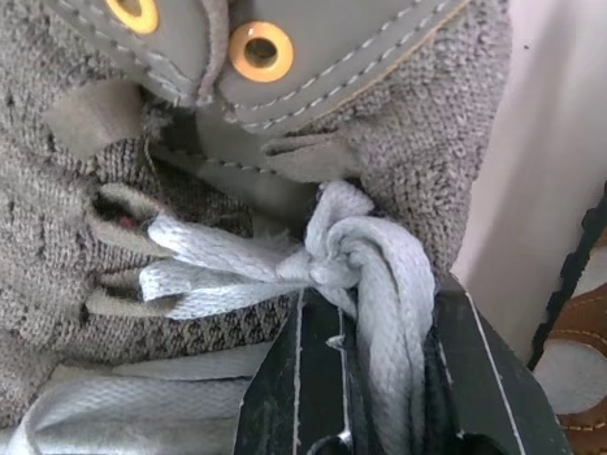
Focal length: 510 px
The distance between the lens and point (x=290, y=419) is 6.0 cm.
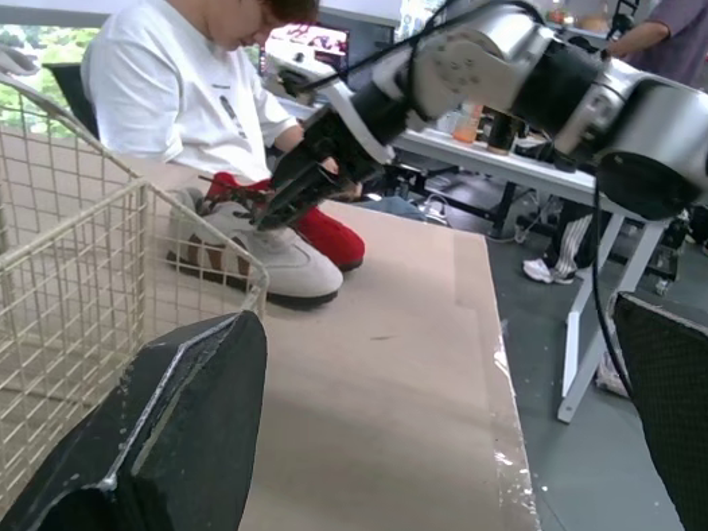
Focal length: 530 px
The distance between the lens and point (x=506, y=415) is 37.6 cm.
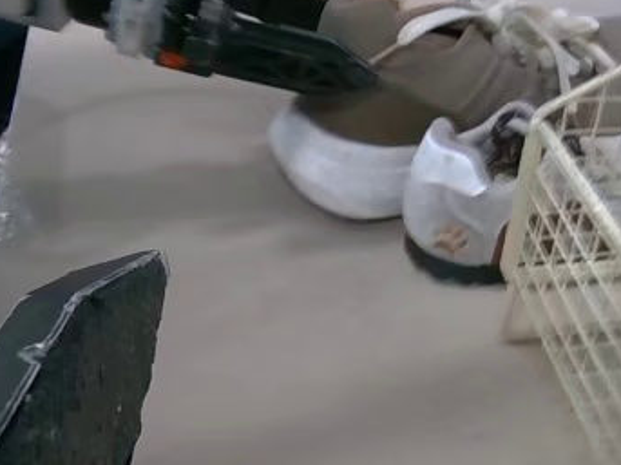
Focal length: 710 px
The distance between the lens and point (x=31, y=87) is 47.6 cm.
